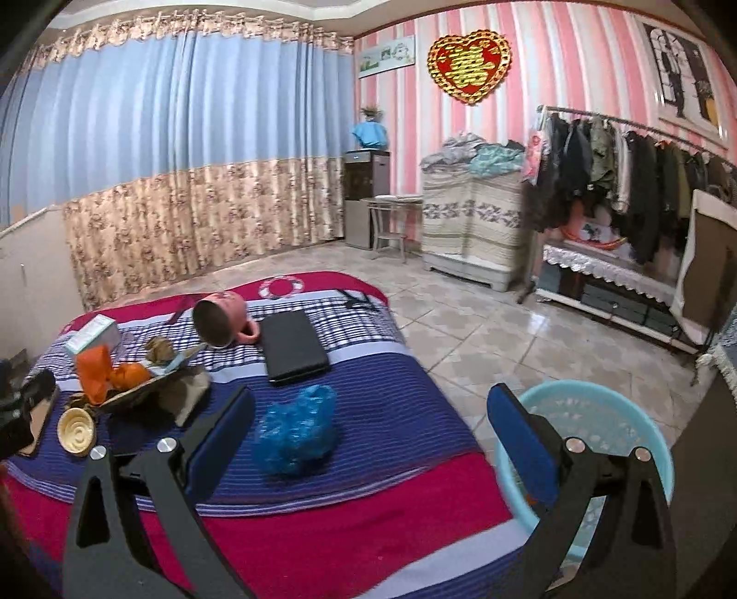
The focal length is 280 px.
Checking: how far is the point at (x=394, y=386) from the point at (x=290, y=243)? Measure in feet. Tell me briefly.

The distance separating the point at (x=394, y=386) and the point at (x=290, y=243) is roughly 8.8 feet.

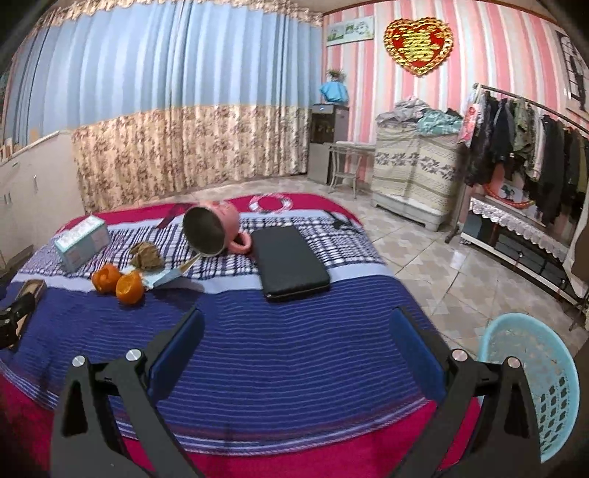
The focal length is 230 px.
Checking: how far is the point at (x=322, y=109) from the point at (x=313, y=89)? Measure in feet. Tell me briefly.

The distance separating the point at (x=322, y=109) and the point at (x=313, y=89) is roughly 1.4 feet.

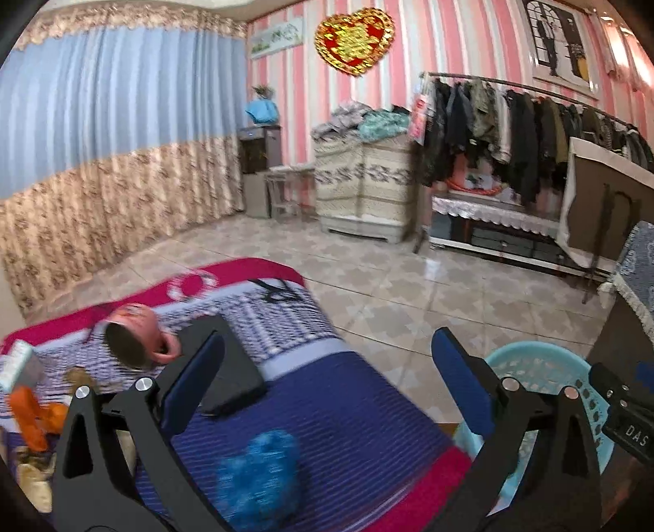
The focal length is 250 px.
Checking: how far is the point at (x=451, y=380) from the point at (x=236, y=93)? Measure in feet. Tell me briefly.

The distance separating the point at (x=451, y=380) and the point at (x=236, y=93) is roughly 10.4 feet.

